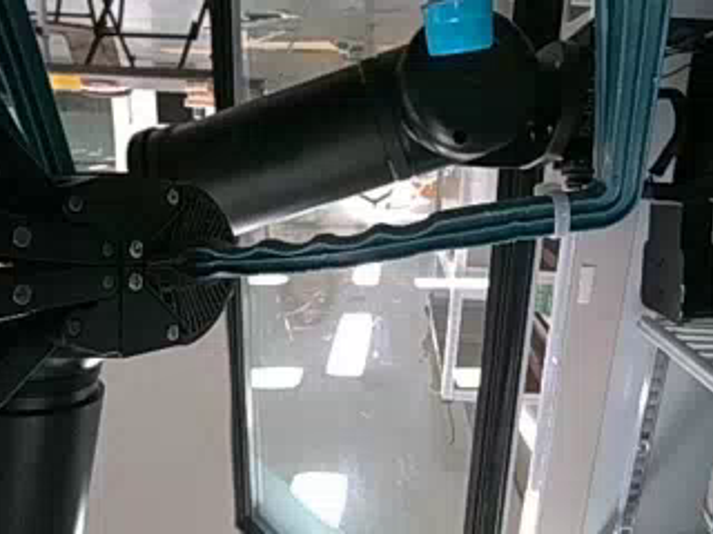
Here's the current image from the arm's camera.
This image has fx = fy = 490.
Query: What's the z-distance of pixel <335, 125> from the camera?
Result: 27 cm
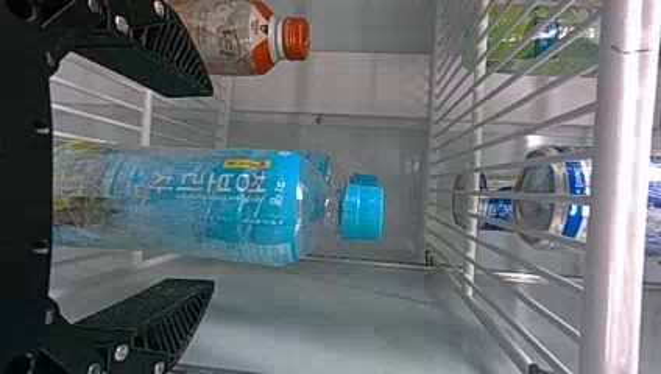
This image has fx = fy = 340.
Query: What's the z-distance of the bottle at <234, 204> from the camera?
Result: 17 cm
